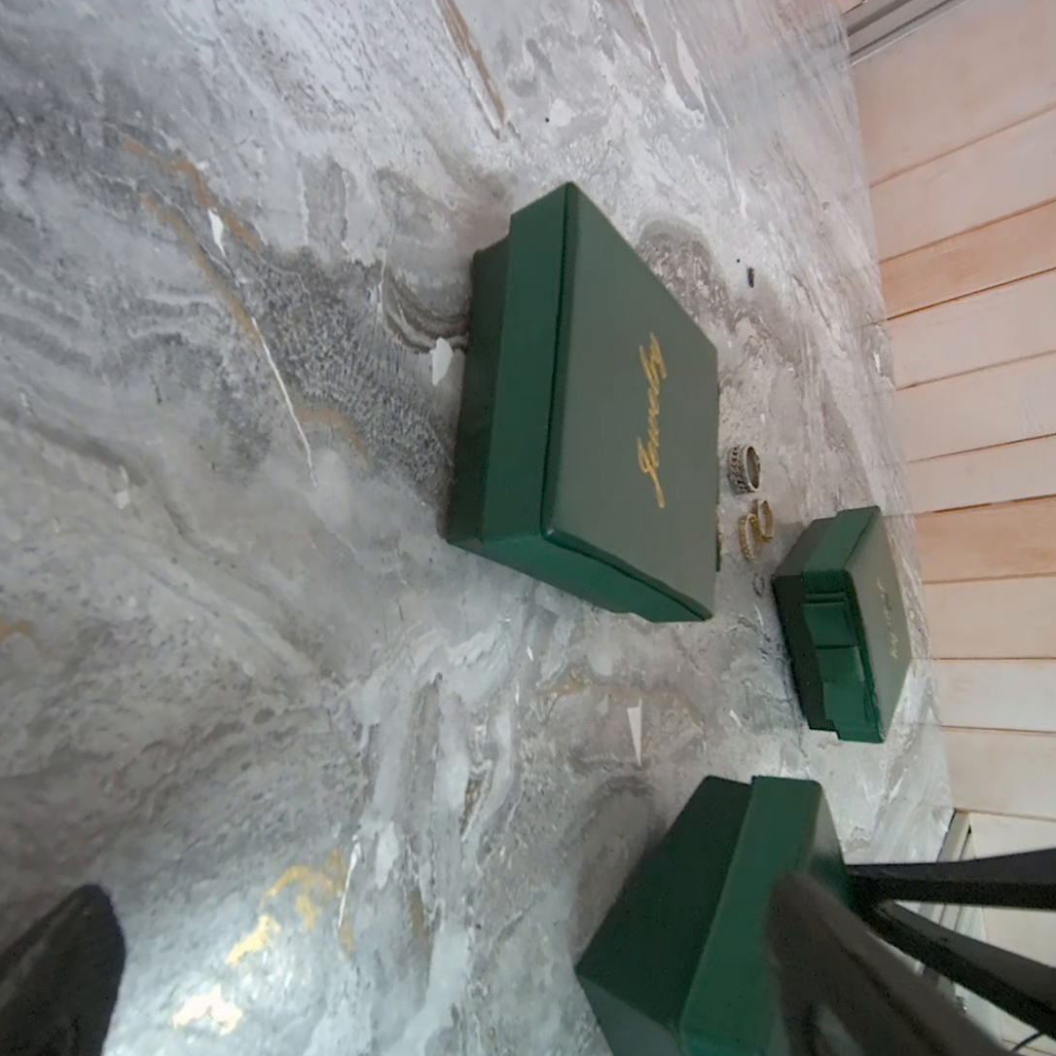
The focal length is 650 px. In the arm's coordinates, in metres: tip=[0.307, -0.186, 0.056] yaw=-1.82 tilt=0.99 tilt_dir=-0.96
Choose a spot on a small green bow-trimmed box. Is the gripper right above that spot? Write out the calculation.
Small green bow-trimmed box: at (837, 629)
Where the gripper would land: (288, 859)
Error right in the picture ≈ 0.264 m
Error up in the picture ≈ 0.055 m
Picture right, in the arm's axes = (cos(yaw), sin(yaw)) = (cos(-1.82), sin(-1.82)) = (-0.247, -0.969)
Picture up, in the arm's axes = (-sin(yaw), cos(yaw)) = (0.969, -0.247)
Move = error right * picture right + error up * picture up = 0.264 * (-0.247, -0.969) + 0.055 * (0.969, -0.247) = (-0.012, -0.269) m
Goal = tip + move = (0.307, -0.186) + (-0.012, -0.269) = (0.295, -0.455) m
Distance to move = sqrt((-0.012)^2 + (-0.269)^2) = 0.269 m
Lined up (within 0.02 m)? 0.269 >= 0.02, so no
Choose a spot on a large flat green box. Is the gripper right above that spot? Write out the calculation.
Large flat green box: at (597, 406)
Where the gripper would land: (288, 859)
Error right in the picture ≈ 0.053 m
Error up in the picture ≈ 0.090 m
Picture right, in the arm's axes = (cos(yaw), sin(yaw)) = (cos(-1.82), sin(-1.82)) = (-0.247, -0.969)
Picture up, in the arm's axes = (-sin(yaw), cos(yaw)) = (0.969, -0.247)
Move = error right * picture right + error up * picture up = 0.053 * (-0.247, -0.969) + 0.090 * (0.969, -0.247) = (0.074, -0.074) m
Goal = tip + move = (0.307, -0.186) + (0.074, -0.074) = (0.381, -0.260) m
Distance to move = sqrt(0.074^2 + (-0.074)^2) = 0.105 m
Lined up (within 0.02 m)? 0.105 >= 0.02, so no
